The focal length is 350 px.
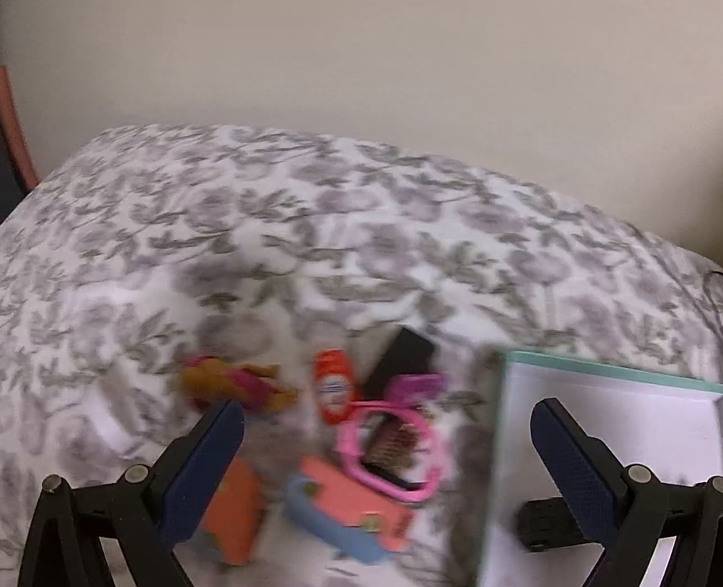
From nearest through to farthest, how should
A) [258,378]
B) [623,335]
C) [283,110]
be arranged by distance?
[258,378]
[623,335]
[283,110]

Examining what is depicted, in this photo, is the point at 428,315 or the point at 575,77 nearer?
the point at 428,315

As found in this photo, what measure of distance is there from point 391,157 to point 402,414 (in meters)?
0.344

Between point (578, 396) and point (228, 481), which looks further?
point (578, 396)

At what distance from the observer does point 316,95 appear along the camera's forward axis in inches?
17.43

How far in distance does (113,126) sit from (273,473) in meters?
0.817

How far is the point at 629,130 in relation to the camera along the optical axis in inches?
12.70

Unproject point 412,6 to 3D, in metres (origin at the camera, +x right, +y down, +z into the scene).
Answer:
(0.055, -0.358, 0.316)

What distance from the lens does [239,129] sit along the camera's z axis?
0.486m

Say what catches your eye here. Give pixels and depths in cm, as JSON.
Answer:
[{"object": "yellow-pink toy", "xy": [235, 383], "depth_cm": 19.6}, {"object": "orange-red tube", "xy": [333, 386], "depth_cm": 21.7}, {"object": "black box", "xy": [404, 355], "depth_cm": 21.0}, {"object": "purple bar", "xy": [415, 386], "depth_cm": 17.6}, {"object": "pink watch", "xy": [387, 451], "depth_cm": 19.6}]

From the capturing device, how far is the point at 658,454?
7.26 inches

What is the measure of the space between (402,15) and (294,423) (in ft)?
1.507

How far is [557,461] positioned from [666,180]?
0.515 meters

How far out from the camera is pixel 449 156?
445 millimetres

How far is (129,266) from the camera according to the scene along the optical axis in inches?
12.04

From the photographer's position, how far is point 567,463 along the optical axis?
0.245 ft

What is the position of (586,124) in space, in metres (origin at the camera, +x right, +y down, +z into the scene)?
(0.292, -0.228, 0.345)

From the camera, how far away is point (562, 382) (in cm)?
23.1
